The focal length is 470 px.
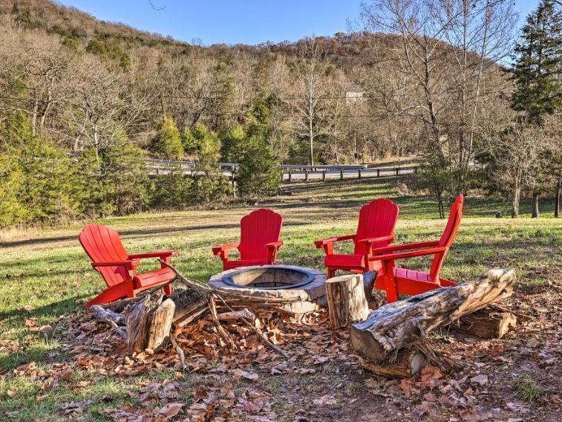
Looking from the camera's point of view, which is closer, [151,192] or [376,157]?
[151,192]

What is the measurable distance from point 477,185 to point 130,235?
13.7 metres

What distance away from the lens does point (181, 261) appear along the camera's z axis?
814 centimetres

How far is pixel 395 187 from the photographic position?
1117 inches

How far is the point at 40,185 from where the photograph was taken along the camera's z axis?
19.8 meters

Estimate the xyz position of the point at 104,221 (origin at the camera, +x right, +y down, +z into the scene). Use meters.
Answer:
(-7.58, 0.43, 20.89)

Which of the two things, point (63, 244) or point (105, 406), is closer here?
point (105, 406)

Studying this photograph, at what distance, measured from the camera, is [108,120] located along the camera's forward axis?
25.7 meters

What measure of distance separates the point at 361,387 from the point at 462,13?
18.0 m

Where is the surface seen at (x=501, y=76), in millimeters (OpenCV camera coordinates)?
(9802, -5957, 20369)

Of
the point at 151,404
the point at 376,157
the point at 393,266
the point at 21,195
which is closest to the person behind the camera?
the point at 151,404

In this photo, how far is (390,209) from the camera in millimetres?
5477

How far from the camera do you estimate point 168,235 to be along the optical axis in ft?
45.5

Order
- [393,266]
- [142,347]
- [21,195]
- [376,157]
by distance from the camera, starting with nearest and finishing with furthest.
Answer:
[142,347], [393,266], [21,195], [376,157]

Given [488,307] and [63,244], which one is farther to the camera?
[63,244]

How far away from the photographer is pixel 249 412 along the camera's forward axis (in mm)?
3096

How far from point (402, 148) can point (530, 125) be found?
27712 mm

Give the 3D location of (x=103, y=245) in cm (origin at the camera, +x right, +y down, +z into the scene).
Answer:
(-189, 36, 520)

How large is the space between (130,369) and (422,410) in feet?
7.39

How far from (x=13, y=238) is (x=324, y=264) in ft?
50.9

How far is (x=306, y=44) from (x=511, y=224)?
65.0 meters

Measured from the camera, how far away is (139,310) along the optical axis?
161 inches

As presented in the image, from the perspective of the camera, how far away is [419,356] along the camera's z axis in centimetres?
336
